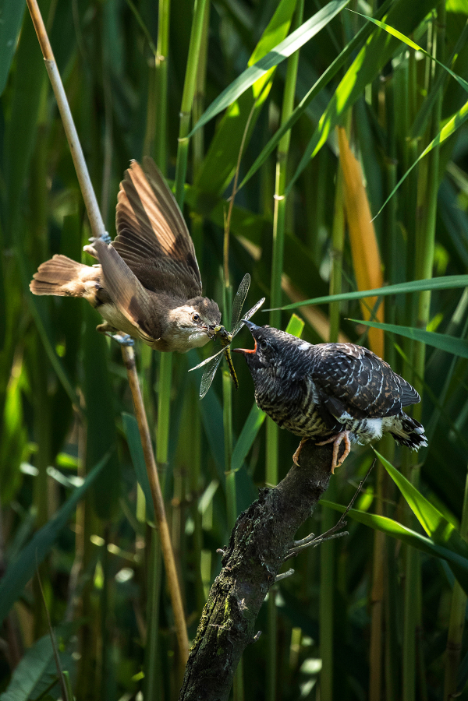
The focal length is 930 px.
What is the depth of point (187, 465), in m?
0.94
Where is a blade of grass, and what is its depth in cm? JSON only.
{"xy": [361, 234], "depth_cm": 79.1}
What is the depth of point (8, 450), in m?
1.04
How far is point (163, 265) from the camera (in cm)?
77.0
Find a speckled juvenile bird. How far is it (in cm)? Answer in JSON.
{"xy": [331, 391], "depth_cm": 62.2}
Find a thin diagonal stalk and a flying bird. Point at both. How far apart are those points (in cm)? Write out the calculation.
Thin diagonal stalk: at (157, 502), depth: about 71.9 cm
Flying bird: at (140, 269), depth: about 76.9 cm
Difference in the image plane: about 18.5 cm
Depth difference = 76.9 - 71.9 = 5.0 cm
Straight-line distance = sqrt(difference in the image plane^2 + depth difference^2) = sqrt(18.5^2 + 5.0^2) = 19.2 cm
